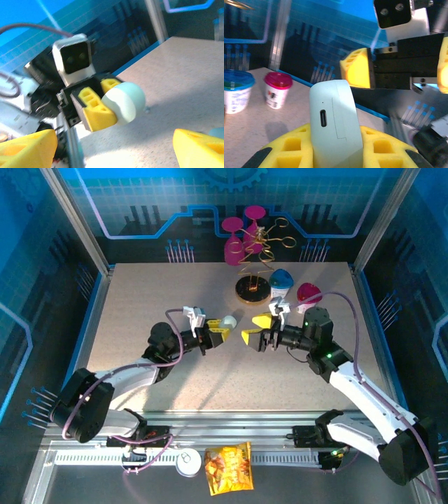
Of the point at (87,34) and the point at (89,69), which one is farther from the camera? the point at (87,34)
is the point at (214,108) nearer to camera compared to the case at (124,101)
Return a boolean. false
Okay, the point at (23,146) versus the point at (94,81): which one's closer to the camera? the point at (23,146)
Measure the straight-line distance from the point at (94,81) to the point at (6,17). 58.7 centimetres
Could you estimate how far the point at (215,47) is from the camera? 55.2 centimetres
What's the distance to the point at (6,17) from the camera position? 55.1 centimetres
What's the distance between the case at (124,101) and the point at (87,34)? 63.4 centimetres
